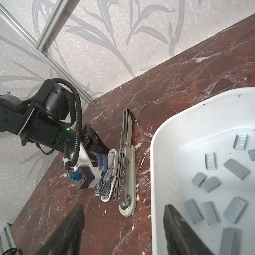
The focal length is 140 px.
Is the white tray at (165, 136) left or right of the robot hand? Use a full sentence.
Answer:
Aligning the TCP with the white tray at (165, 136) requires a shift to the right.
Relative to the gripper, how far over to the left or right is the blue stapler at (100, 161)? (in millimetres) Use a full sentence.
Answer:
Seen from the wrist camera, the blue stapler at (100, 161) is offset from the fingertips by 53 mm to the left.
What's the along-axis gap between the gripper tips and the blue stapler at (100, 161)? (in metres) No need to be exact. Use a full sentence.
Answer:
The axial distance from the jaws to the blue stapler at (100, 161) is 0.25 m.
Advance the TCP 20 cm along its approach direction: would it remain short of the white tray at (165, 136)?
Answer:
no
